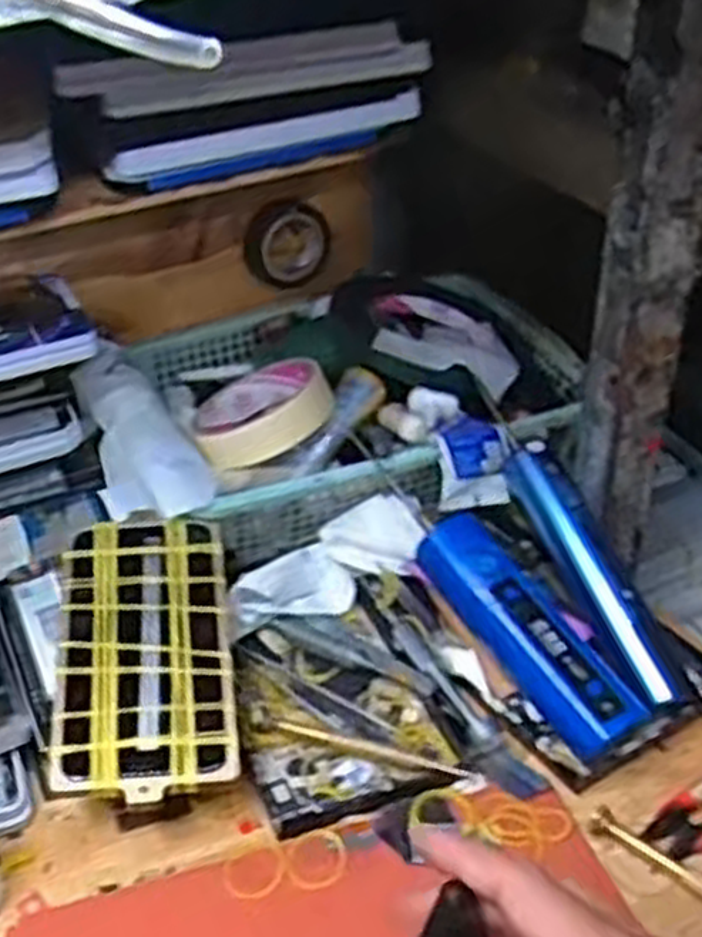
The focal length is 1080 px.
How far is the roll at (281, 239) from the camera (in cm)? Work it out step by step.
Endpoints: (287, 199), (287, 289)
Real size ≈ 6.0 cm
Size in pixels = 289 − 199 = 90 px
Distance = focal length × real size ÷ size in pixels = 1080 × 6.0 ÷ 90 = 72.0 cm
